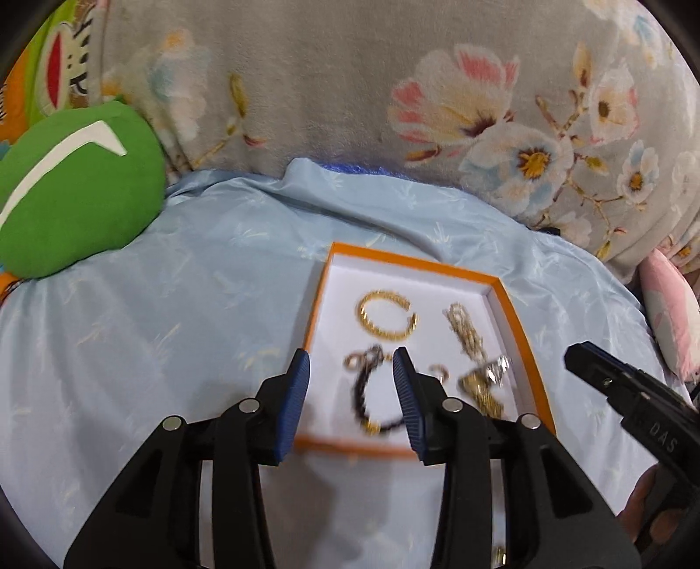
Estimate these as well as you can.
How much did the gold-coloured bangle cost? The photo can't show its price.
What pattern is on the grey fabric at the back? Large flowers with stems and leaves
Please determine how far apart point <528, 313> and point <159, 351> are. (in cm) Tell me briefly. The estimated distance from point <159, 351> to point <528, 313> is 41.2 cm.
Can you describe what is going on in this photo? A black gripper is reaching over a bed-like surface covered with a light blue cloth, where a shallow tray holds several pieces of jewelry. A green cushion lies to the left, and a patterned fabric hangs or is draped behind. Part of a hand and a black device can be seen at the right edge.
the depth at the orange-rimmed white tray at <515, 324> (cm)? Use a full sentence. The camera is separated from the orange-rimmed white tray at <515, 324> by 24.6 cm.
Does point <532, 232> appear deeper in the image than point <502, 124>? Write 1 for yes and 0 for no. 1
